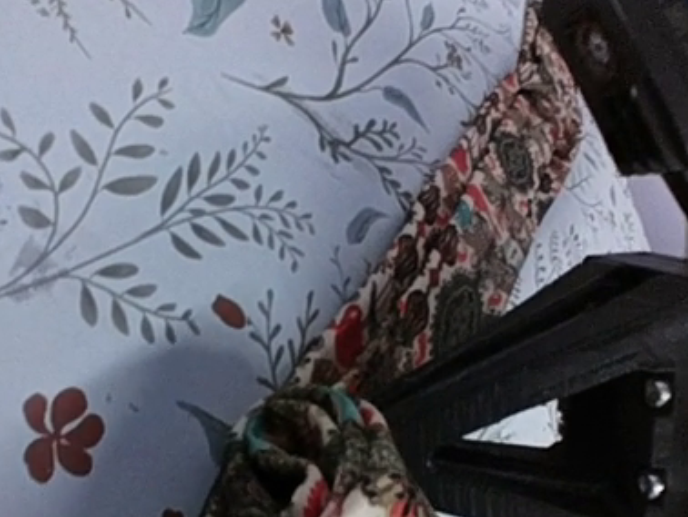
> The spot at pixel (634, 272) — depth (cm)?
14.7 centimeters from the camera.
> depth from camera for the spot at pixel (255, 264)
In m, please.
Approximately 0.144 meters.
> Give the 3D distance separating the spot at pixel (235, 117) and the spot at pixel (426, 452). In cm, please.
It comes to 9.3 centimeters.
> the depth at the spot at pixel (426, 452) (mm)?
Its depth is about 129 millimeters.
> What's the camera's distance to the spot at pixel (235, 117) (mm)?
152 millimeters, roughly.
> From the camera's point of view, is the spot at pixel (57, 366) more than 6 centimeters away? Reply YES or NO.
YES
